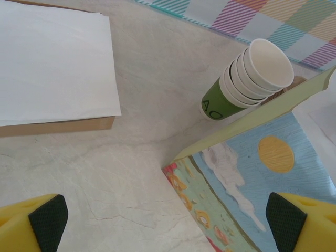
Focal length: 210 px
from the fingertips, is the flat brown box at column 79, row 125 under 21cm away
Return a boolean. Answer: False
